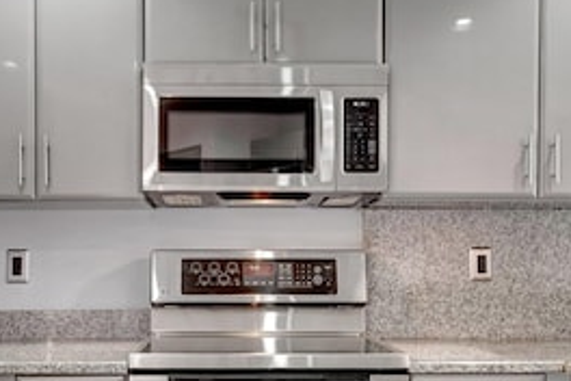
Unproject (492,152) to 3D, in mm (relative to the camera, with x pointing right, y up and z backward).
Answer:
(621, 107, -2644)

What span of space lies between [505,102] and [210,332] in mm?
1161

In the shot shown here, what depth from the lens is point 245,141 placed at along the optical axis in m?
2.54

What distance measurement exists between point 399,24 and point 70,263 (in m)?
1.31

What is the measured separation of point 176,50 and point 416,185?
0.83 metres

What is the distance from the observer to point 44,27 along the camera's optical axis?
258 cm

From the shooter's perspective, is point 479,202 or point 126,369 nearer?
point 126,369

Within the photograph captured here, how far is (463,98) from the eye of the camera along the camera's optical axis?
265cm

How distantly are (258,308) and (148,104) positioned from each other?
2.46ft

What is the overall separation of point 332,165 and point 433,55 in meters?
0.46

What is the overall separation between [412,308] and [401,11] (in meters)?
0.97

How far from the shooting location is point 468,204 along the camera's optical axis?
289cm

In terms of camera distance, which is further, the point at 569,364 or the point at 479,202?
the point at 479,202

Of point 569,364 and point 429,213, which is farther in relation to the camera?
point 429,213

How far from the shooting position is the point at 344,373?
228 cm

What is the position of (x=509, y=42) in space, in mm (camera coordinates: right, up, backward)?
(670, 437, -2677)

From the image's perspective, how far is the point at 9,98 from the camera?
255 centimetres

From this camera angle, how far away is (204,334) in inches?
108

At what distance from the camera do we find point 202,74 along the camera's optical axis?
8.31 feet

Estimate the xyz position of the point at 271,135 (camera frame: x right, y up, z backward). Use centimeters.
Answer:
(-4, 16, -255)

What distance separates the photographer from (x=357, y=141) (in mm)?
2565
